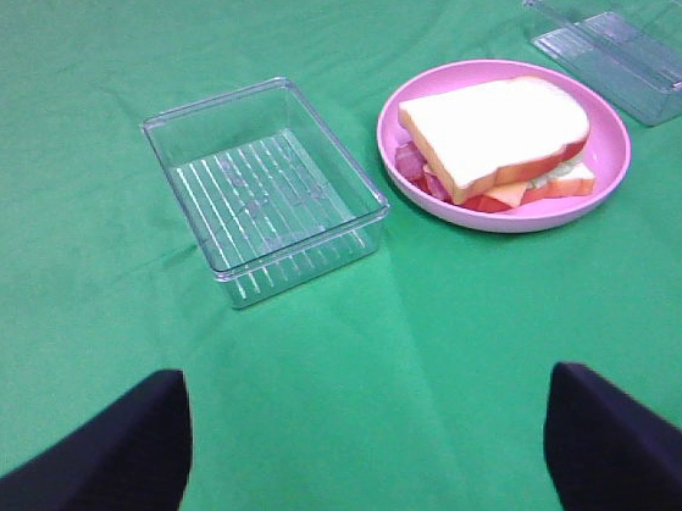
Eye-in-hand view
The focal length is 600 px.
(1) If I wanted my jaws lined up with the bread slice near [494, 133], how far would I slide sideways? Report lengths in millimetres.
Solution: Close to 111 millimetres to the right.
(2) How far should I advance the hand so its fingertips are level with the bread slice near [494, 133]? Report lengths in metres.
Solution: 0.392 metres ahead.
